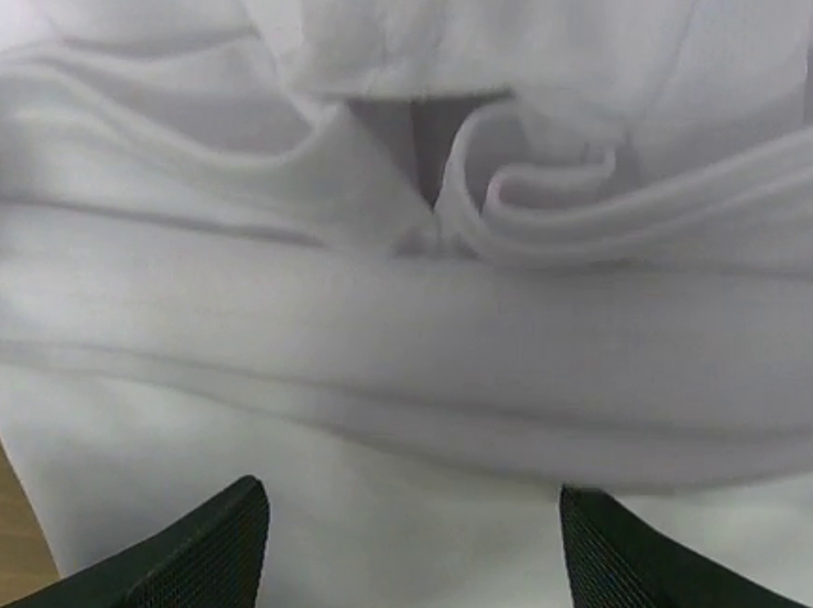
Prompt: The white cloth at (x=798, y=333), left or right of the fingertips, and how much in meters?
Response: 0.065 meters right, roughly.

